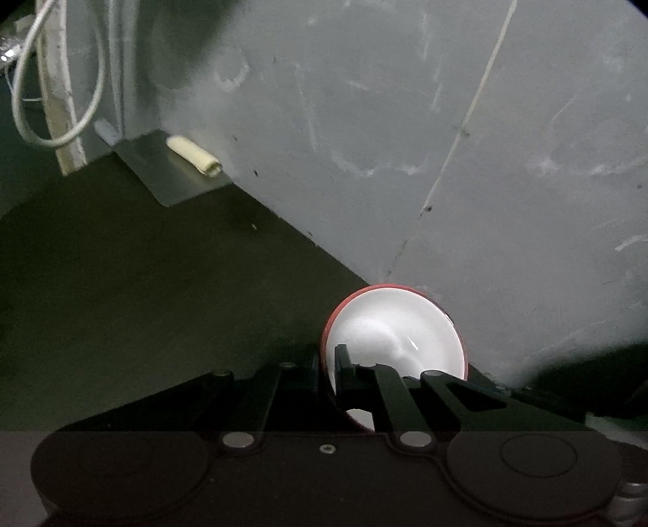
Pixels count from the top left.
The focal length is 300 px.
Can you tell how far the surface at [109, 392] is from the camera? Tell me briefly.
14.8 centimetres, roughly.
Is the separation between the surface at [493, 305] and the camera under 13 centimetres? (Y/N)
N.
Find the depth of the surface at [453, 211]. Answer in a sentence.
I'd say 17.0 centimetres.
Is it the surface at [534, 126] or the surface at [254, 144] that's closer to the camera? Answer in a sentence.
The surface at [534, 126] is the nearer one.
Report the depth value at the surface at [429, 130]. Answer in a sentence.
The surface at [429, 130] sits about 15.1 centimetres away.
Say the depth of the surface at [83, 351]. Tell me briefly.
About 15.7 centimetres.
